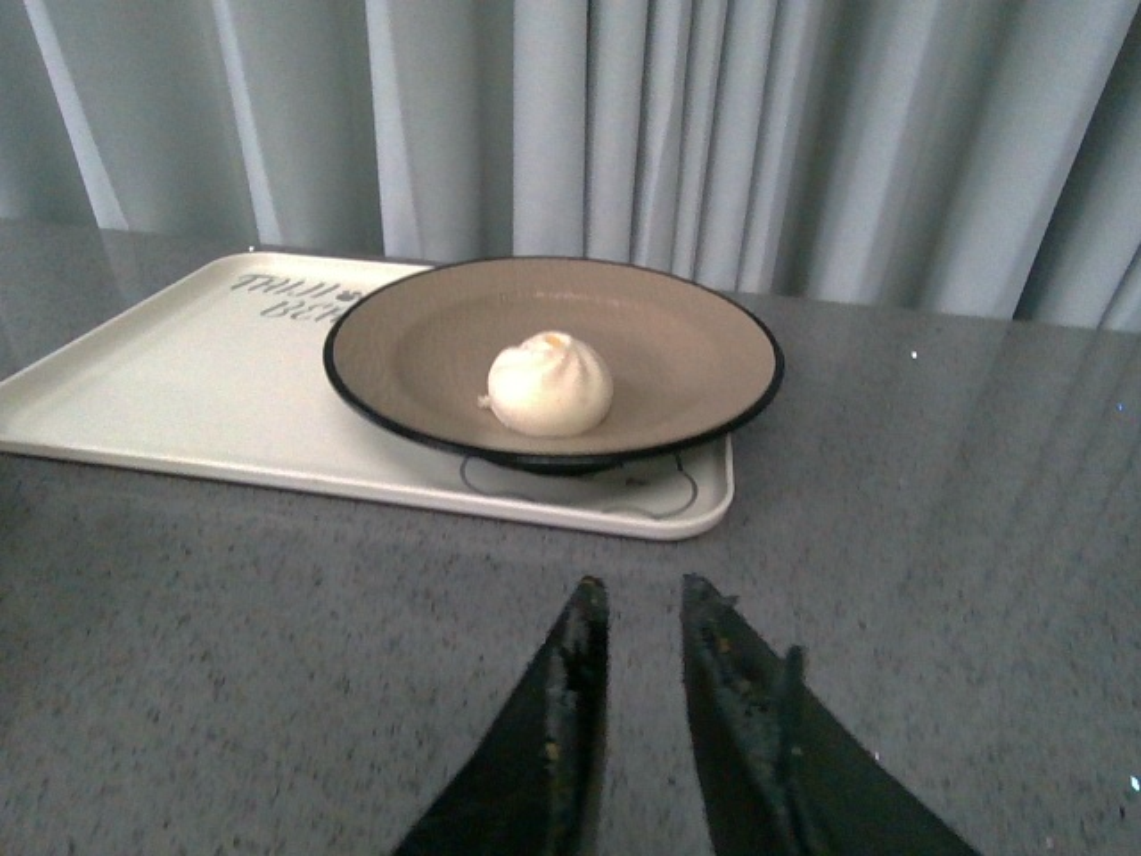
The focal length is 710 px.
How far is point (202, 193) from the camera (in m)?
0.641
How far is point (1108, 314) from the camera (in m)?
0.535
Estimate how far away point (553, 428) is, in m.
0.335
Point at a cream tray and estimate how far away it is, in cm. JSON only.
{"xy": [161, 366], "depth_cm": 43.9}
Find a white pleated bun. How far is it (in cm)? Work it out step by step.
Pixel: (549, 384)
Edge pixels: (496, 360), (604, 414)
Size in pixels = sqrt((604 - 496)^2 + (414 - 360)^2) = 121 px
Actual size: about 5.8 cm
Depth = focal length * actual size / size in pixels = 710 * 5.8 / 121 = 34.0 cm
